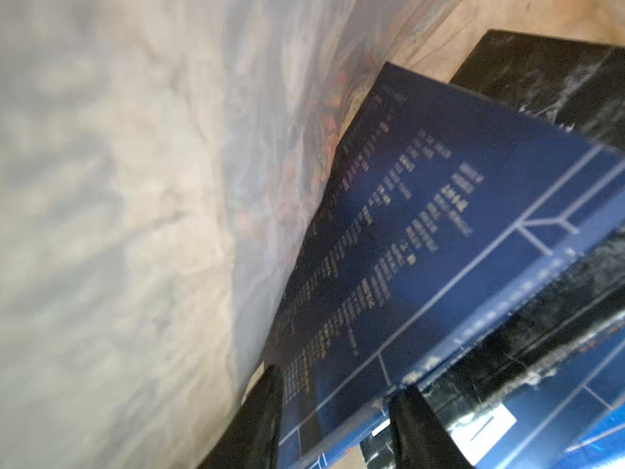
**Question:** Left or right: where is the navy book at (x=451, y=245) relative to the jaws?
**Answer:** Right

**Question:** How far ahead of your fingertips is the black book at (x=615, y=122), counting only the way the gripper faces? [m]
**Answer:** 0.052 m

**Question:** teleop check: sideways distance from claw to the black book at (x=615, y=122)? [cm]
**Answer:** 11.2 cm to the right

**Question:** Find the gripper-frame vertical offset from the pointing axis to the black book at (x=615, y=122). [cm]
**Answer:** 7.7 cm up

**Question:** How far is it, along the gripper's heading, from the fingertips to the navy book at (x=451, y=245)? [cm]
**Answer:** 0.7 cm

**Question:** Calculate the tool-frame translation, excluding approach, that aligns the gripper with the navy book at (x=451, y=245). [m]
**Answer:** 0.034 m to the right / 0.049 m up

